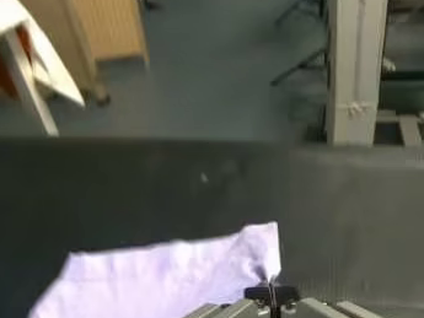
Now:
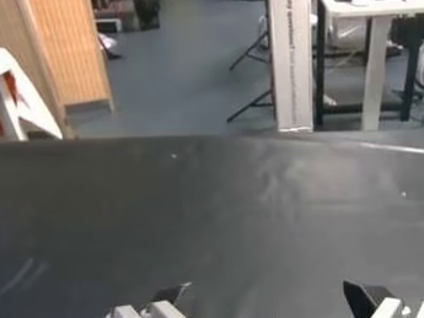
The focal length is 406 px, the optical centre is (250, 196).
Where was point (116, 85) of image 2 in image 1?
[151, 39]
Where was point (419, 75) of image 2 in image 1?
out of view
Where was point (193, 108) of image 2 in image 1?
[234, 67]
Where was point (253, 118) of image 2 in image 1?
[302, 82]
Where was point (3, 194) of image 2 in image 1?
out of view
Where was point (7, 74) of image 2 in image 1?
[20, 28]
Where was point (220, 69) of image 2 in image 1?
[266, 23]
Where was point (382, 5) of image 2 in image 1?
out of view
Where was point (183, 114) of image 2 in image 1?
[223, 74]
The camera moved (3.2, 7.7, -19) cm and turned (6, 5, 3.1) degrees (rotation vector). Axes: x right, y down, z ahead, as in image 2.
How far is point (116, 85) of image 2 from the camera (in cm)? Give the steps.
In image 1: (151, 39)
Lens distortion: small
With the camera's turn undone = (151, 39) rotated by (-6, -5, -3.1) degrees = (109, 89)
Disparity in x = 109 - 116 = -7 px, too small to triangulate
Depth ≈ 317.0 cm
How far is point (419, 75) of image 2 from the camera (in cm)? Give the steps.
In image 1: out of view, so can't triangulate
Depth ≈ 257.9 cm
